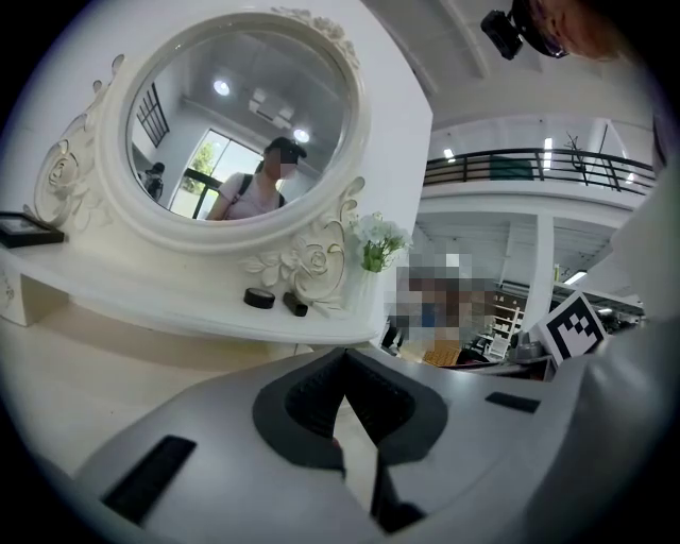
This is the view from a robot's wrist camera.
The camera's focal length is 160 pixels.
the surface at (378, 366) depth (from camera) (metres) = 0.082
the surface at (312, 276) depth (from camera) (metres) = 0.319
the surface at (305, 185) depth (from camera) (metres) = 0.285
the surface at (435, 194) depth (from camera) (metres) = 2.296
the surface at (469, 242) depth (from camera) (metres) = 3.025
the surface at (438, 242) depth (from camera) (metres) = 3.642
